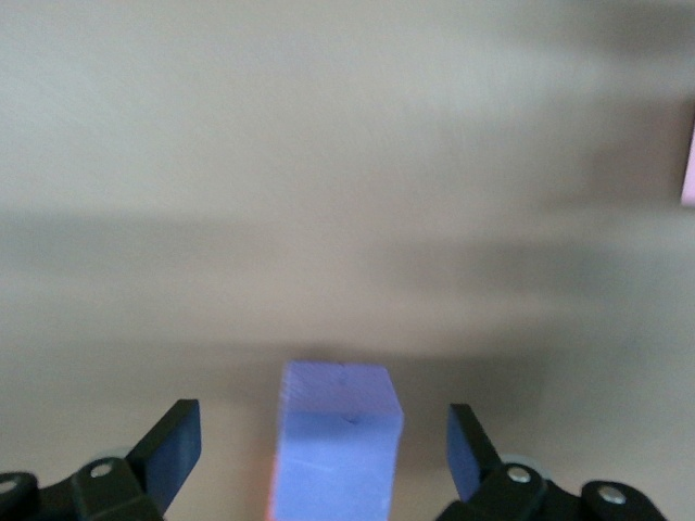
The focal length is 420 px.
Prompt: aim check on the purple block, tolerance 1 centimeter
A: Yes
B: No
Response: B

